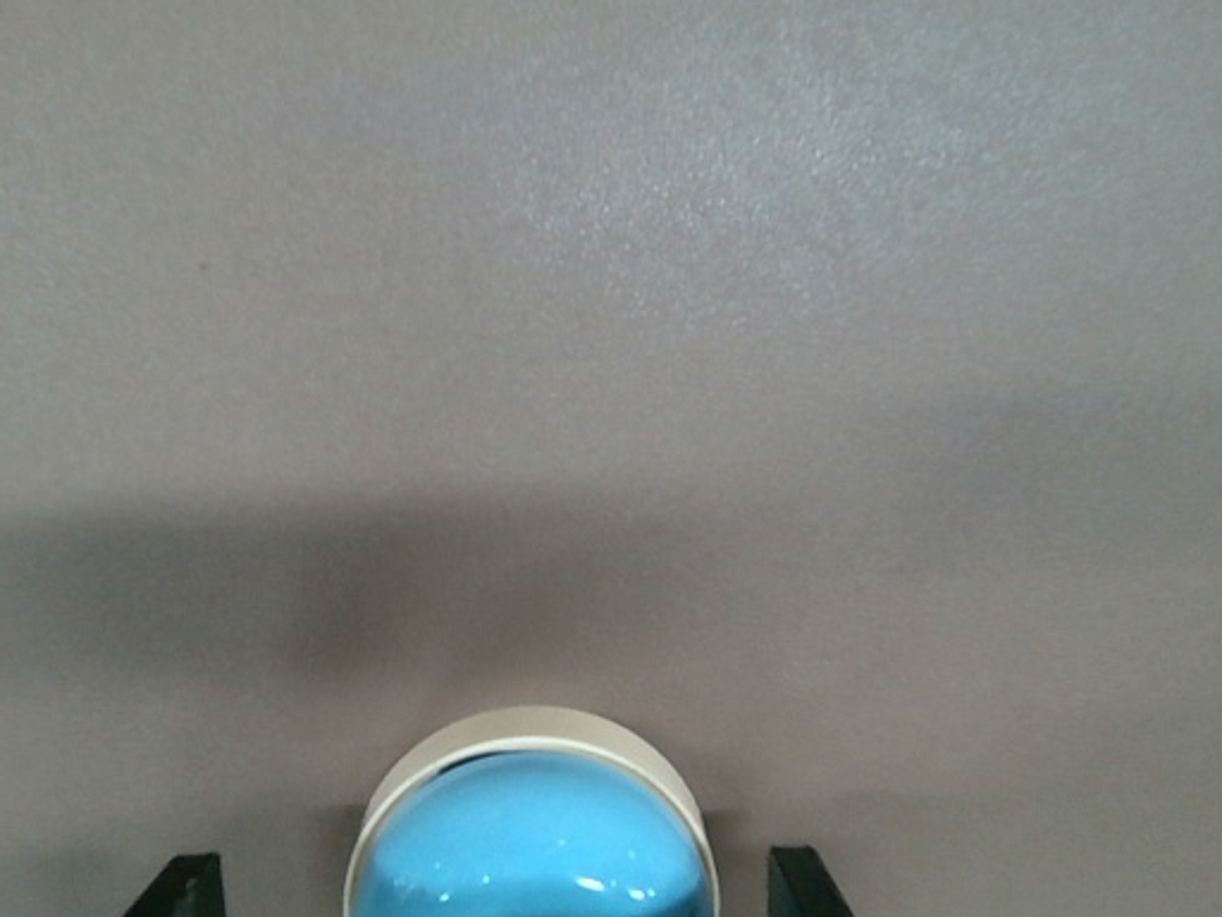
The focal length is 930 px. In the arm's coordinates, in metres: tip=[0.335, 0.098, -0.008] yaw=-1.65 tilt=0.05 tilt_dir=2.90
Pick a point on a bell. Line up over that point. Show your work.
Bell: pixel (531, 913)
Spot straight below the gripper: (496, 867)
Gap right in the picture ≈ 0.007 m
Gap up in the picture ≈ 0.012 m, after correcting for the viewing angle (in raw pixels, the point is below the landing spot)
Picture right, in the arm's axes = (cos(yaw), sin(yaw)) = (cos(-1.65), sin(-1.65)) = (-0.079, -0.997)
Picture up, in the arm's axes = (-sin(yaw), cos(yaw)) = (0.997, -0.079)
Move = gap right × picture right + gap up × picture up = 0.007 × (-0.079, -0.997) + 0.012 × (0.997, -0.079) = (0.011, -0.008) m
New position = tip + move = (0.335, 0.098) + (0.011, -0.008) = (0.346, 0.090) m
Distance to move = √(0.011² + (-0.008)²) = 0.014 m
Lined up already (within 0.02 m)? 0.014 < 0.02, so yes
